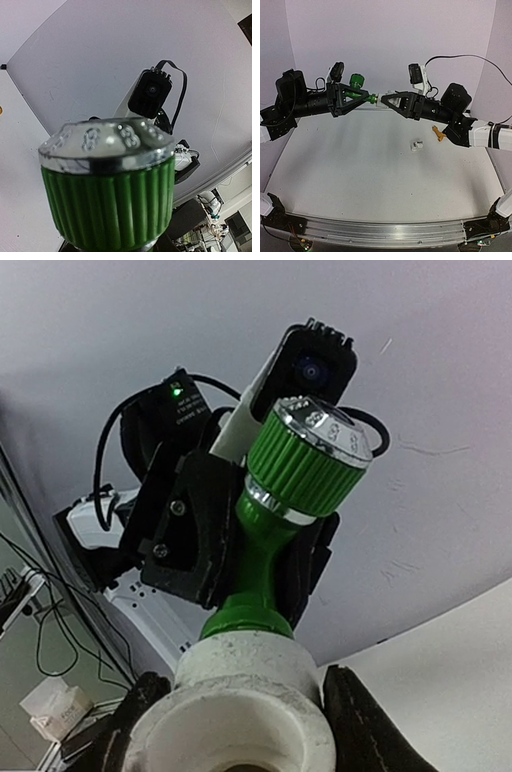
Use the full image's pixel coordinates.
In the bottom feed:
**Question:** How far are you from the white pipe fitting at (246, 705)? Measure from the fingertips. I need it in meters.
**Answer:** 0.024 m

